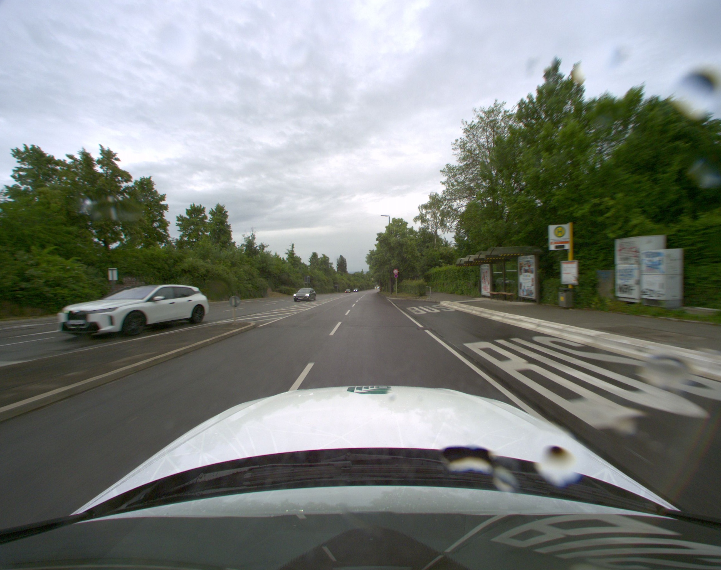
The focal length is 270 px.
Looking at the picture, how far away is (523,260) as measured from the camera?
1336 cm

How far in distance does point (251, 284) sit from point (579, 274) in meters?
36.7

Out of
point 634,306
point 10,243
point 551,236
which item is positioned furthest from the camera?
point 10,243

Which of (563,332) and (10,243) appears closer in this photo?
(563,332)

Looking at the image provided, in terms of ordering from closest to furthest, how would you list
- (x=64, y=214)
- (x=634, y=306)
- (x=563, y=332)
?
(x=563, y=332)
(x=634, y=306)
(x=64, y=214)

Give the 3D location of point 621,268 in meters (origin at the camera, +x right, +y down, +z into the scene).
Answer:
(8.26, -0.49, 8.71)

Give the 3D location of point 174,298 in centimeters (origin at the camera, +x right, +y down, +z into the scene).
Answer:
(-754, 59, 1066)

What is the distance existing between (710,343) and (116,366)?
10474 mm

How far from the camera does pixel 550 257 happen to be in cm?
1389

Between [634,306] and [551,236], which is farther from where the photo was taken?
[551,236]

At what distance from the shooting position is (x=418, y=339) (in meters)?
7.49

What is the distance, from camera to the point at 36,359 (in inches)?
208

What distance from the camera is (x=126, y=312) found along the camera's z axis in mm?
8523

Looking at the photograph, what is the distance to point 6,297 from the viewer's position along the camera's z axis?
44.8ft

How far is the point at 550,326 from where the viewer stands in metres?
7.37

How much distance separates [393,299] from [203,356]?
23657mm

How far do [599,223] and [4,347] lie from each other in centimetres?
1886

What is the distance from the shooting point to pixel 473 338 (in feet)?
23.9

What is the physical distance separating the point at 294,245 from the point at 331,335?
202 ft

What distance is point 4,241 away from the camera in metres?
15.6

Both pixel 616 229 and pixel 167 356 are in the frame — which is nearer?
pixel 167 356

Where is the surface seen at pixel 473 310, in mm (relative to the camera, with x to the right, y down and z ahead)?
(5141, 1278, 12852)

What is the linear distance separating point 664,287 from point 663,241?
5.30ft
